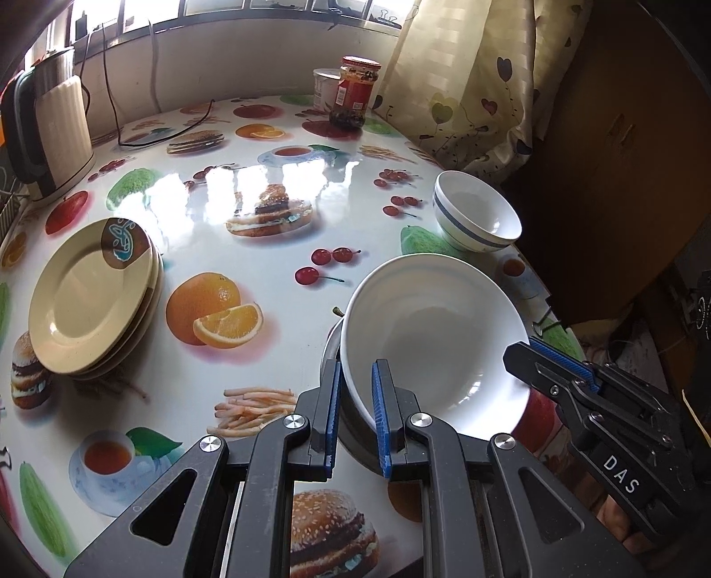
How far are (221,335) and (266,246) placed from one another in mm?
93

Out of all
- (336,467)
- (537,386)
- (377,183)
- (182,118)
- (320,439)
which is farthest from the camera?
(182,118)

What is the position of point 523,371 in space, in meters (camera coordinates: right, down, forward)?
(0.091, 0.039, 0.123)

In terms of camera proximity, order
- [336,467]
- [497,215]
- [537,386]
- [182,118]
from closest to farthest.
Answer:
[537,386]
[336,467]
[497,215]
[182,118]

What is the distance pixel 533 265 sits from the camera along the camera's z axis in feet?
2.835

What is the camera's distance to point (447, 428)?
0.240ft

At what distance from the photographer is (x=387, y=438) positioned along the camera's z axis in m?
0.073

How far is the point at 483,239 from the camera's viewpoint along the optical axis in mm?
238

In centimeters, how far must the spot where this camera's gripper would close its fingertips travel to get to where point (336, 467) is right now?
8.0

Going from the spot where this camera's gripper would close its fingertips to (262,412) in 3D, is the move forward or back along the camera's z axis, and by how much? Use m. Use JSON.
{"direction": "forward", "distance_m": 0.032}

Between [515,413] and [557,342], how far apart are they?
21.4cm

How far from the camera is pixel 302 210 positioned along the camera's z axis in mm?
272

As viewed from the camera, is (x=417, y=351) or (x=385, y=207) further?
(x=385, y=207)

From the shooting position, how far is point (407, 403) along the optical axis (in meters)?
0.090

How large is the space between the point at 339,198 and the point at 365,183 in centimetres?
5.4

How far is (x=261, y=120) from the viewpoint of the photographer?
384 millimetres

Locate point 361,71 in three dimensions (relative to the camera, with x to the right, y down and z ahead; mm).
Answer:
(12, -360, 321)

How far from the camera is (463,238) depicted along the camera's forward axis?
0.251 metres

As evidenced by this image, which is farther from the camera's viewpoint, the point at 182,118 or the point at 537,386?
the point at 182,118

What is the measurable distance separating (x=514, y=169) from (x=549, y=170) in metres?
0.365

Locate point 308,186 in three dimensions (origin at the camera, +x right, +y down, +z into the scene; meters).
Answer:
(-0.053, -0.131, 0.297)

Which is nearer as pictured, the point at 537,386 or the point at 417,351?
the point at 537,386

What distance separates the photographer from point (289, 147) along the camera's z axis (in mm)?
342

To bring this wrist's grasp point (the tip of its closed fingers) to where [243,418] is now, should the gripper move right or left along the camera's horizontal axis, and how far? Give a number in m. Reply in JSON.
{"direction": "left", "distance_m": 0.072}

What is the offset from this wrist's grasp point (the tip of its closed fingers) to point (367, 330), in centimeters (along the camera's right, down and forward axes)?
(0.7, -1.9, 0.7)

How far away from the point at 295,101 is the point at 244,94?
12.8cm

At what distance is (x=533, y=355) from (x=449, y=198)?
0.709 feet
